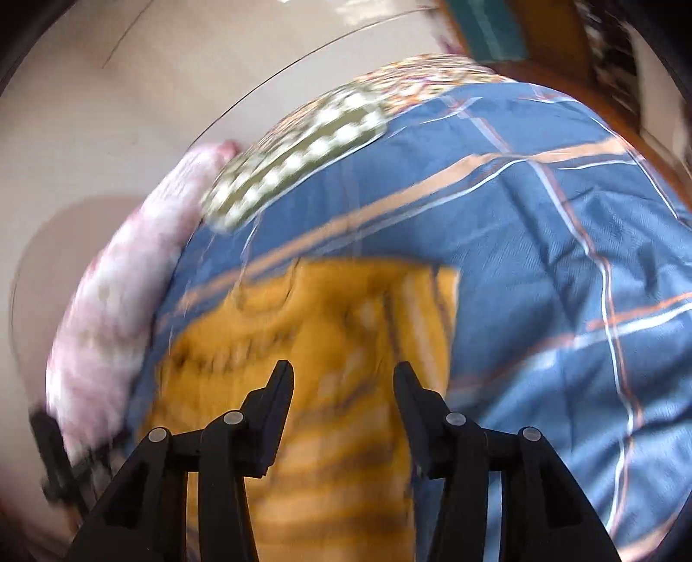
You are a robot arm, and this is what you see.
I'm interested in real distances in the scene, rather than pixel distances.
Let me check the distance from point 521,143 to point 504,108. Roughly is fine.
~5 in
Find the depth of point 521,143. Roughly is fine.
~9 in
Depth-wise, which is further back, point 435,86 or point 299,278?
point 435,86
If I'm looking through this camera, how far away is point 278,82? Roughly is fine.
~52 in
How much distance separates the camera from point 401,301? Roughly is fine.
~9 in
